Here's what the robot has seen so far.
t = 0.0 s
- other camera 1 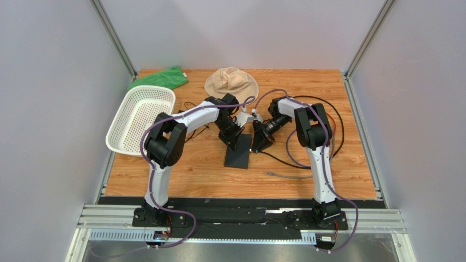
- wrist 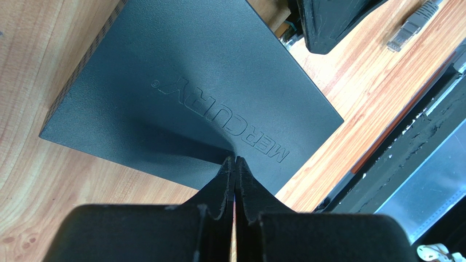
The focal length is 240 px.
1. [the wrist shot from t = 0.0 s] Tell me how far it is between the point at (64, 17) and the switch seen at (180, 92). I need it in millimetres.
57
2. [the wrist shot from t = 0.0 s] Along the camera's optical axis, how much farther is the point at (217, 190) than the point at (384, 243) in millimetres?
62
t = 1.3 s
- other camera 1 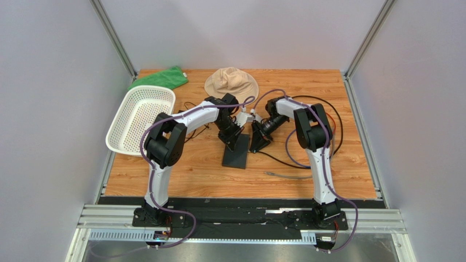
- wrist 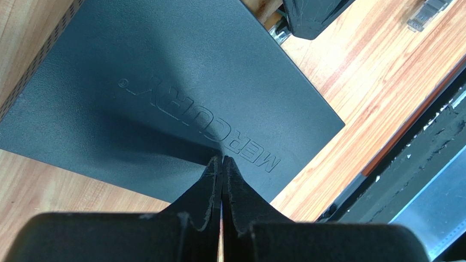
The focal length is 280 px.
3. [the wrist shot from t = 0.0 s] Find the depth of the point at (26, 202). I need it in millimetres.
134
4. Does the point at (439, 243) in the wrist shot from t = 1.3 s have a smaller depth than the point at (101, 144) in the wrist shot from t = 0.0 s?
no
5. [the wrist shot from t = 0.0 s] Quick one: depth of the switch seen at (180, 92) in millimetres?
113
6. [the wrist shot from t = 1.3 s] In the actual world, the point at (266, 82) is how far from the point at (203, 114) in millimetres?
35
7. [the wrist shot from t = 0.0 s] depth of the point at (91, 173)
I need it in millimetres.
142
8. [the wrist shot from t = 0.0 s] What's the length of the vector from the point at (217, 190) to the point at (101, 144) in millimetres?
60
